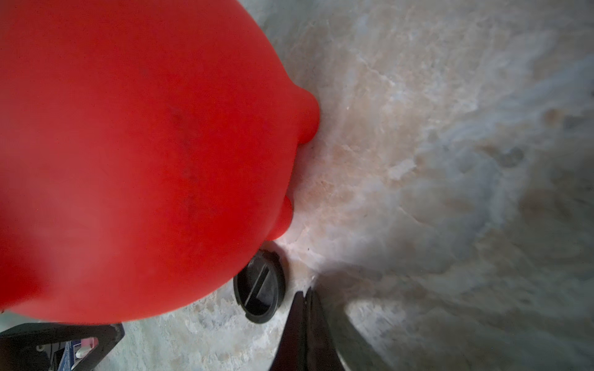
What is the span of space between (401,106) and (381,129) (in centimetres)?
1.0

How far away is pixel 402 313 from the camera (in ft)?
0.249

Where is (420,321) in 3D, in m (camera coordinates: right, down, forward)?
(0.041, 0.045, 0.073)

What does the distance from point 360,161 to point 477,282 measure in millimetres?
54

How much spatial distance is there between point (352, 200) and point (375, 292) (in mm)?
35

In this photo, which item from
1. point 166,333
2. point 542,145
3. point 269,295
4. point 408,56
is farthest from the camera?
point 166,333

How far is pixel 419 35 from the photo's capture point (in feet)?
0.271

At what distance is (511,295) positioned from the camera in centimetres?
6.1

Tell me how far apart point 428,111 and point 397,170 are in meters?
0.023

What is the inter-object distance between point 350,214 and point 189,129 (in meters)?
0.067

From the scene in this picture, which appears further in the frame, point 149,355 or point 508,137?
point 149,355

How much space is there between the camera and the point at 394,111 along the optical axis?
85 mm

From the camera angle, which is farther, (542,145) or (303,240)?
(303,240)

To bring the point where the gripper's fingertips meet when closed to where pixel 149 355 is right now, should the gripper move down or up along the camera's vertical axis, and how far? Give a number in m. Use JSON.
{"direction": "down", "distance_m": 0.089}

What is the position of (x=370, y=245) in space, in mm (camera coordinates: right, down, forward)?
(28, 23, 85)

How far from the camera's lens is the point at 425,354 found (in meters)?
0.071

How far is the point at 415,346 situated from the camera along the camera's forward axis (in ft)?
0.239

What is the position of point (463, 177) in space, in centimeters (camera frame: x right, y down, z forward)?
(5.4, -0.2, 7.0)

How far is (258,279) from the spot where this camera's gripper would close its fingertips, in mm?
31

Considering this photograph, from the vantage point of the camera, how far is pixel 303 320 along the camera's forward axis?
7.6 centimetres

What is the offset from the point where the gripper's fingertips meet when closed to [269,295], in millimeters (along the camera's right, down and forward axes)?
(-18, 4, 14)

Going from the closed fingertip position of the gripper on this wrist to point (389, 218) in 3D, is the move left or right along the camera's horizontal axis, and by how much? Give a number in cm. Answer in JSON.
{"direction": "right", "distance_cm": 3.3}

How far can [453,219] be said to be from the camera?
0.232 feet

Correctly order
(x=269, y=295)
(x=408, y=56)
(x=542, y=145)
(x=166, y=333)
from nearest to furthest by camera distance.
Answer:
(x=542, y=145) < (x=408, y=56) < (x=269, y=295) < (x=166, y=333)

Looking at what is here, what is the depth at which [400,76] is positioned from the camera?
8.5 centimetres

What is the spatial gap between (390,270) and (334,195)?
3.6cm
